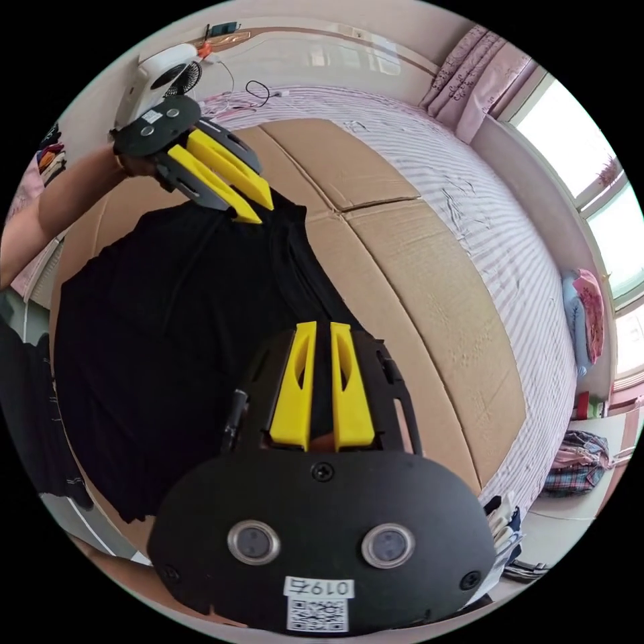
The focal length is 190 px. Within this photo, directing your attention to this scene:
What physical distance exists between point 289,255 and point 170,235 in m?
0.251

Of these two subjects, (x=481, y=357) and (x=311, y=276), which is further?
(x=481, y=357)

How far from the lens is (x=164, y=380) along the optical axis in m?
0.213

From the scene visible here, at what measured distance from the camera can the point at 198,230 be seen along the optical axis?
0.283 meters

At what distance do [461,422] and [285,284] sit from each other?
1.440 feet

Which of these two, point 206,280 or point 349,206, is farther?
point 349,206

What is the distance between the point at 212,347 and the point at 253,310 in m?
0.082

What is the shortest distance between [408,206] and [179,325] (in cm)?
57.1

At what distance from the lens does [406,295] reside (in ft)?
1.113

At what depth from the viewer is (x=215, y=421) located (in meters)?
0.219

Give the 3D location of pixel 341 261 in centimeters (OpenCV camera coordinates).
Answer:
(3.1, -11.6, 33.0)

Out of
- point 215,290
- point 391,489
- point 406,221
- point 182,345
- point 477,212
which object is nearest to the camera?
point 391,489

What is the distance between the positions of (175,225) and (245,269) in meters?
0.203

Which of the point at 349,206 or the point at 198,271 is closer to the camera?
the point at 198,271

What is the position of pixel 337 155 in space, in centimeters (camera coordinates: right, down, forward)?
(4.0, -50.6, 42.6)

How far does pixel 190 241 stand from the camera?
275 millimetres

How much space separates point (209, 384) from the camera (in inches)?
9.09

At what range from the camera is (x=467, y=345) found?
1.124 feet

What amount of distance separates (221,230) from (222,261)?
0.073 meters

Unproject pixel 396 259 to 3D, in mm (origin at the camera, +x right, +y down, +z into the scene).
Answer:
(147, -133, 355)

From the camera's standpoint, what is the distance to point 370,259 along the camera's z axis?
0.344 meters

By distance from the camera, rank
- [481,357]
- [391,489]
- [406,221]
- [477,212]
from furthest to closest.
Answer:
[477,212] > [406,221] > [481,357] > [391,489]

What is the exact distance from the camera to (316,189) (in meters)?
0.370
